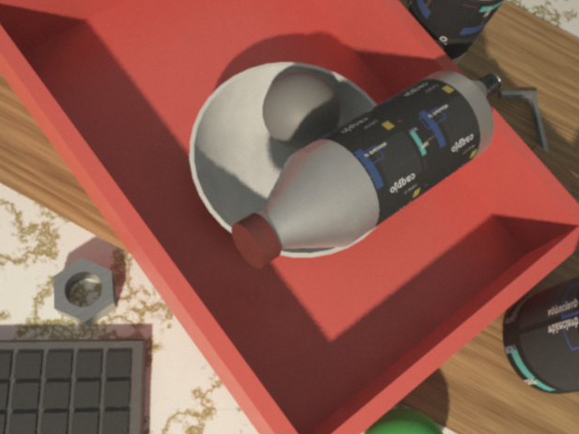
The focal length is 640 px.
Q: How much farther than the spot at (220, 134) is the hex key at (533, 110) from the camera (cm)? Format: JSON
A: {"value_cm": 7.3}
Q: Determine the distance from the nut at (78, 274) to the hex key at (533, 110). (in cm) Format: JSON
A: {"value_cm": 39.3}
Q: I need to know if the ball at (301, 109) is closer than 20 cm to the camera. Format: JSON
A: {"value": false}
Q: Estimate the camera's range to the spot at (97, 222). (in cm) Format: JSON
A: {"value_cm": 46.7}
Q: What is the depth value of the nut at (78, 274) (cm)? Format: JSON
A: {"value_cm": 43.9}
